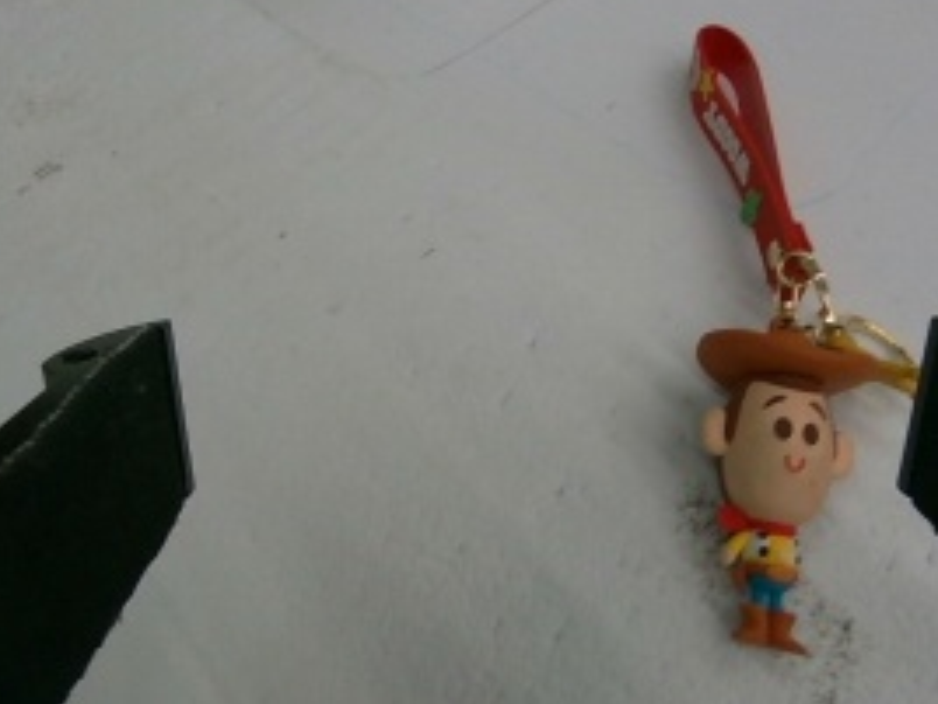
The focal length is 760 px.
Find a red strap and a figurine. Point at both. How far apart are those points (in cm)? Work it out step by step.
Red strap: pixel (726, 96), depth: about 23.8 cm
Figurine: pixel (775, 439), depth: about 17.0 cm
Offset in the image plane: about 9.7 cm
Depth offset = 23.8 - 17.0 = 6.8 cm
Total distance = sqrt(offset in the image plane^2 + depth offset^2) = sqrt(9.7^2 + 6.8^2) = 11.8 cm
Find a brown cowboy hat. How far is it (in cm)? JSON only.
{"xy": [743, 355], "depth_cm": 17.9}
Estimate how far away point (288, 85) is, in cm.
26.4
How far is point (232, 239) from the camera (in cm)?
22.5
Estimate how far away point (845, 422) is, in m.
0.20
